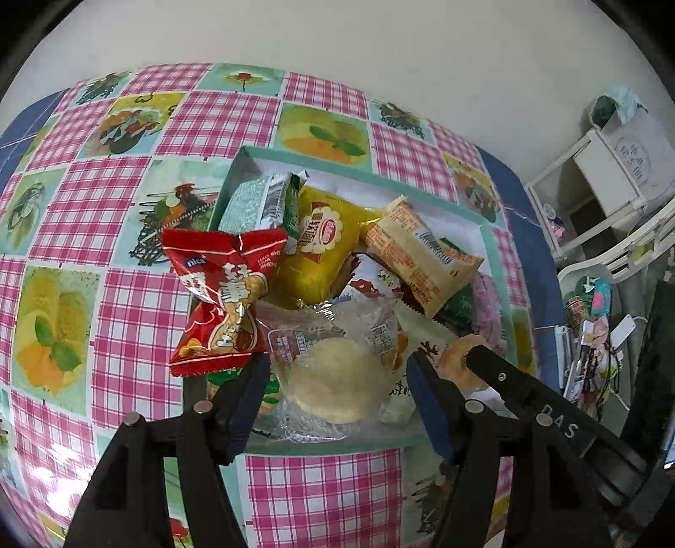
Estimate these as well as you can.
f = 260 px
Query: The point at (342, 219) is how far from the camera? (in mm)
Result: 175 millimetres.
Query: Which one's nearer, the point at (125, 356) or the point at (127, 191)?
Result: The point at (125, 356).
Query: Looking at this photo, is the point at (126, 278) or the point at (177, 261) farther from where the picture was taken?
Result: The point at (126, 278).
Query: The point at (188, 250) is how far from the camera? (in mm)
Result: 114 millimetres.
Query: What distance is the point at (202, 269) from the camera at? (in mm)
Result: 113 millimetres.
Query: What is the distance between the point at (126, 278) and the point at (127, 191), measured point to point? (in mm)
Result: 92 millimetres.
